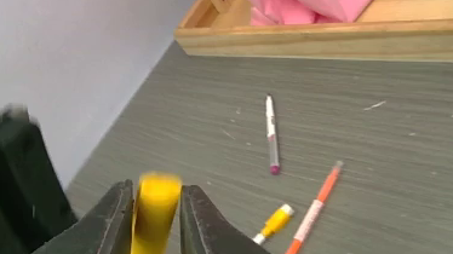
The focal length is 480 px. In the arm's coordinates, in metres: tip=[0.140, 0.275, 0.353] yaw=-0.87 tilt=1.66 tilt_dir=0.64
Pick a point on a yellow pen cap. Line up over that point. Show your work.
Yellow pen cap: at (159, 192)
Spot straight below the gripper: (154, 194)
Error right in the picture ~ 0.005 m
Error up in the picture ~ -0.006 m
Picture right, in the arm's axes = (cos(yaw), sin(yaw)) = (cos(-0.87), sin(-0.87)) = (0.645, -0.764)
Picture up, in the arm's axes = (-sin(yaw), cos(yaw)) = (0.764, 0.645)
Move = error right * picture right + error up * picture up = 0.005 * (0.645, -0.764) + (-0.006) * (0.764, 0.645) = (-0.001, -0.008) m
New position = tip + move = (0.140, 0.275) + (-0.001, -0.008) = (0.139, 0.267) m
Length of the move = sqrt((-0.001)**2 + (-0.008)**2) = 0.008 m
Already lined up (within 0.02 m)? 0.008 < 0.02, so yes
